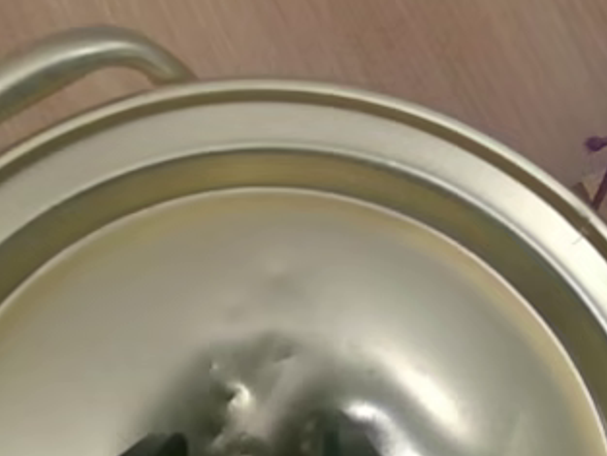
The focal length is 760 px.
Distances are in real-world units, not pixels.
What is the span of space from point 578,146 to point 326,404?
0.435ft

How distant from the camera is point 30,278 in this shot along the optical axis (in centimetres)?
14.7

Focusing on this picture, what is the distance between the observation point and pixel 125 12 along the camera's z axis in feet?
0.802

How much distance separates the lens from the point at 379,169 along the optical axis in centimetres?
14.7

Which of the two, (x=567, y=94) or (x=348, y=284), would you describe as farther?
(x=567, y=94)

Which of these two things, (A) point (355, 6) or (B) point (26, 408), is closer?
(B) point (26, 408)

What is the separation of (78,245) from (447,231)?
0.234 feet

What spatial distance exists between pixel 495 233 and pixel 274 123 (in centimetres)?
4.8

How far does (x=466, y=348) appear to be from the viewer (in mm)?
142

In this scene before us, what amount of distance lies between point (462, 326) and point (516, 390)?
0.016 m

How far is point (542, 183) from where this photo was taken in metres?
0.144

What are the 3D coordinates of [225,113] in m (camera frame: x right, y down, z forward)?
(-0.015, -0.022, 0.150)

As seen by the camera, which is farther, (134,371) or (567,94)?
(567,94)

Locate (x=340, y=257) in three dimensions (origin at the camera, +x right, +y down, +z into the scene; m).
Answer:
(0.007, 0.006, 0.145)

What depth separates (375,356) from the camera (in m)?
0.141

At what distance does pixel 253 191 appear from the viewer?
0.149 meters

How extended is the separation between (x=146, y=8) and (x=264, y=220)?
124 mm

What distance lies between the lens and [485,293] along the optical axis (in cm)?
14.5

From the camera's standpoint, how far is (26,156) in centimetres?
14.5

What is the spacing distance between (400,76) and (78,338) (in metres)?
0.135

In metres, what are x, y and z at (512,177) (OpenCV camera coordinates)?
(0.041, -0.010, 0.145)
